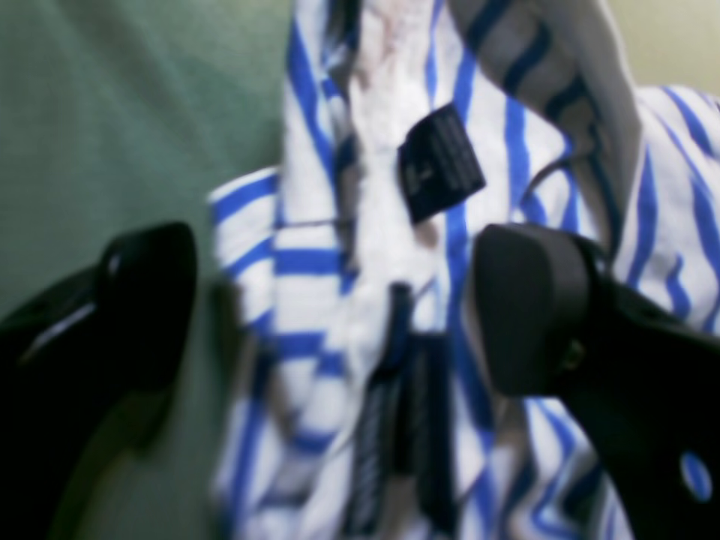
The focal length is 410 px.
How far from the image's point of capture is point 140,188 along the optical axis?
0.397ft

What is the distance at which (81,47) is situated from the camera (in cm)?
11.9

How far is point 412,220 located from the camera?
118 millimetres

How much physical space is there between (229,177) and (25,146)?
56mm

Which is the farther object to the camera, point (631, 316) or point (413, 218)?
point (413, 218)

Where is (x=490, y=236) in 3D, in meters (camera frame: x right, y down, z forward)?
(0.029, -0.008, 0.094)

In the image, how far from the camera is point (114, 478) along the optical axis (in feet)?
0.346

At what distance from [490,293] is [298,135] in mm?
69

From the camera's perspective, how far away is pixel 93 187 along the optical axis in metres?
0.115

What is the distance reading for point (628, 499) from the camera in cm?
6.8

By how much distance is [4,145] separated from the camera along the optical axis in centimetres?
10.7

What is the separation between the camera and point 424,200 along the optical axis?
11.8cm

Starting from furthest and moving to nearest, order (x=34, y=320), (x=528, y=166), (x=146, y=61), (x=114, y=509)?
(x=528, y=166), (x=146, y=61), (x=114, y=509), (x=34, y=320)

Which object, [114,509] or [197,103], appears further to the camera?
[197,103]

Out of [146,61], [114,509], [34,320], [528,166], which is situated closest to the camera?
[34,320]

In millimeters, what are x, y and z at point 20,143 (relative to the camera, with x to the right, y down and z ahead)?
(-95, -35, 109)

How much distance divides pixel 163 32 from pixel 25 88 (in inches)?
1.77

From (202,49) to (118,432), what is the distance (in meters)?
0.123

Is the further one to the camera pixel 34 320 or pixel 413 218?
pixel 413 218

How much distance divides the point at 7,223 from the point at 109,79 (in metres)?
0.052

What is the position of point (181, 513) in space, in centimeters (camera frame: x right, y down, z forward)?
(-5.0, 6.9, 11.1)

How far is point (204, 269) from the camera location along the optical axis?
0.408ft

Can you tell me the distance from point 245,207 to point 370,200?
37 millimetres
